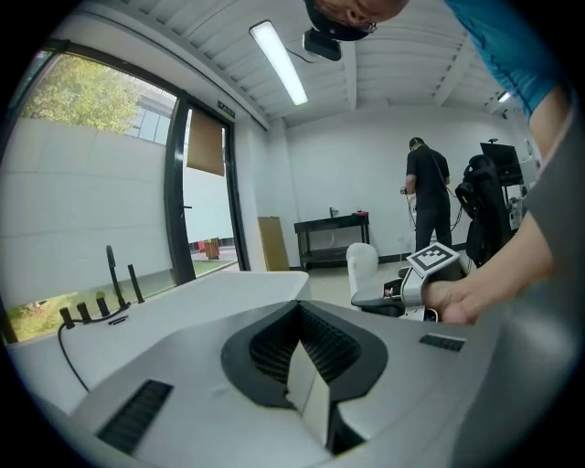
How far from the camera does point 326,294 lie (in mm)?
1422

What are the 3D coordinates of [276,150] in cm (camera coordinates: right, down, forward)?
(-31.9, -142.5, 222.0)

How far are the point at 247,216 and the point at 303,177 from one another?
1168mm

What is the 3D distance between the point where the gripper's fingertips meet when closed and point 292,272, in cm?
65.0

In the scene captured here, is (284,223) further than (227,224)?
Yes

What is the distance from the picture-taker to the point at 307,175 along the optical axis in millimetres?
2262

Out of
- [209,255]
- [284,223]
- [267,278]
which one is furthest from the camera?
[284,223]

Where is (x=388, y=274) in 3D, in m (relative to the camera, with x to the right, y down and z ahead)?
(1.222, 0.567, 1.546)

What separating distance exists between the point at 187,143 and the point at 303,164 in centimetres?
174.6

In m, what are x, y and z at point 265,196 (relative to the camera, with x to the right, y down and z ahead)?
(-0.438, -0.529, 2.018)

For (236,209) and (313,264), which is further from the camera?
(313,264)

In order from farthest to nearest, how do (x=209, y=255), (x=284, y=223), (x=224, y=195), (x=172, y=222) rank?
(x=284, y=223) > (x=224, y=195) > (x=209, y=255) > (x=172, y=222)

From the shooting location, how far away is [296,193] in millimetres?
2356

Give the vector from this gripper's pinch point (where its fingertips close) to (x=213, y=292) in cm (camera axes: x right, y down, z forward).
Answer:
(-55.0, 35.5, 69.1)

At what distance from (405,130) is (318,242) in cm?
244.7

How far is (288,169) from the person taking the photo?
2180 millimetres

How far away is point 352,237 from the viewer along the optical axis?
2.077 meters

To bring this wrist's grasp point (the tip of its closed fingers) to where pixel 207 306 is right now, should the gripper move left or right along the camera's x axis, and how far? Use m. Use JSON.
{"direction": "left", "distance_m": 0.567}

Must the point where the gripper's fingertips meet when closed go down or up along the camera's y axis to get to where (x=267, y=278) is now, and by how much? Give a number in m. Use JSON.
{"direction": "down", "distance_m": 0.226}

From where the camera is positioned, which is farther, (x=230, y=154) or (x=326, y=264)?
(x=326, y=264)

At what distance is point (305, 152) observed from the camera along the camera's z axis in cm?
223.0

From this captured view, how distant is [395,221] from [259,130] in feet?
8.787

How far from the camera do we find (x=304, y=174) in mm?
2273

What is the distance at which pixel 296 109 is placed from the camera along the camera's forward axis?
1.978 m

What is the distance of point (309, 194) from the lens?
2282 mm

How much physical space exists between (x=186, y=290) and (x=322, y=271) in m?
1.931

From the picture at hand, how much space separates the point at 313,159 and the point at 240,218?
1534 millimetres
